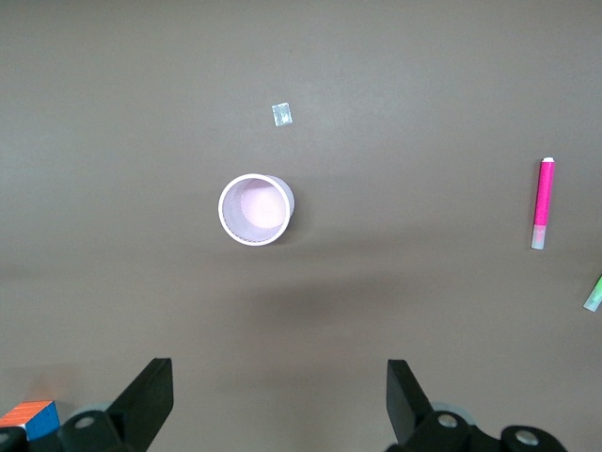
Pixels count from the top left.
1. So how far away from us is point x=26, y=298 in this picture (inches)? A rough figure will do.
23 inches
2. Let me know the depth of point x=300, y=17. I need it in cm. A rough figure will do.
50 centimeters
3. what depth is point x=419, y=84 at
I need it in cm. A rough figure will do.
51 centimeters
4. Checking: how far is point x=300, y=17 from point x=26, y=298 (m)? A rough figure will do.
0.61 meters
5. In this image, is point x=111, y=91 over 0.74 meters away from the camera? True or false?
false
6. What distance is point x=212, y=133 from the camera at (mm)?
531 millimeters
